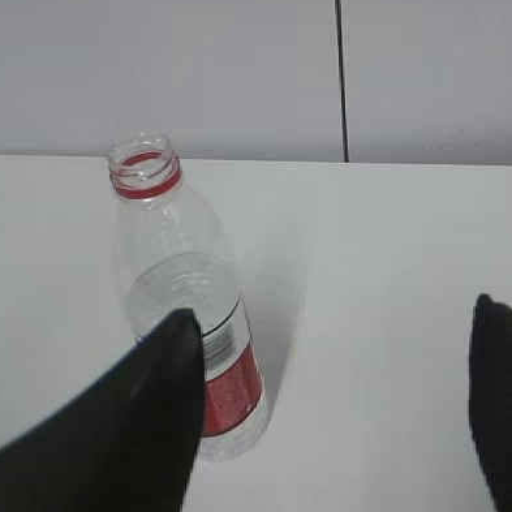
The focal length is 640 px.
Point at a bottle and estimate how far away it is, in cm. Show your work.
Location: (176, 274)
Opposite edges: (127, 315), (239, 276)
Span in pixels = sqrt((239 - 127)**2 + (315 - 276)**2) = 119 px
Physical span ~ 5.6 cm
Distance from the camera = focal length * physical span / span in pixels = 640 * 5.6 / 119 = 30.1 cm
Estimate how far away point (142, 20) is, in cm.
59.2
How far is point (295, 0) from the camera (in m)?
0.565
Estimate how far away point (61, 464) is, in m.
0.072
